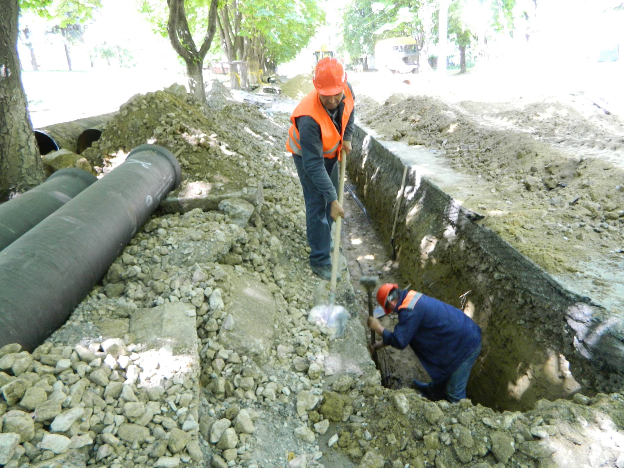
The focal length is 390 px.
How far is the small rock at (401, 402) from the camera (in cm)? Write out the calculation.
Endpoints: (398, 393), (405, 414)
Actual span ≈ 13.4 cm
Span in the image = √((405 - 398)² + (414 - 393)²) = 22 px
Distance = focal length · actual span / span in the image = 390 · 13.4 / 22 = 237.5 cm
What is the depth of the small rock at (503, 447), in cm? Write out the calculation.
Endpoints: (502, 431), (502, 463)
Actual span ≈ 15.7 cm
Span in the image = 463 - 431 = 32 px
Distance = focal length · actual span / span in the image = 390 · 15.7 / 32 = 191.3 cm
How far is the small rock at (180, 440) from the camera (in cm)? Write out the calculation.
Endpoints: (185, 431), (171, 452)
Actual span ≈ 11.7 cm
Span in the image = √((185 - 171)² + (452 - 431)²) = 25 px
Distance = focal length · actual span / span in the image = 390 · 11.7 / 25 = 182.5 cm
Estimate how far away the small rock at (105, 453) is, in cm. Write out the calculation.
Endpoints: (95, 458), (113, 448)
Actual span ≈ 8.8 cm
Span in the image = √((113 - 95)² + (458 - 448)²) = 21 px
Distance = focal length · actual span / span in the image = 390 · 8.8 / 21 = 163.4 cm
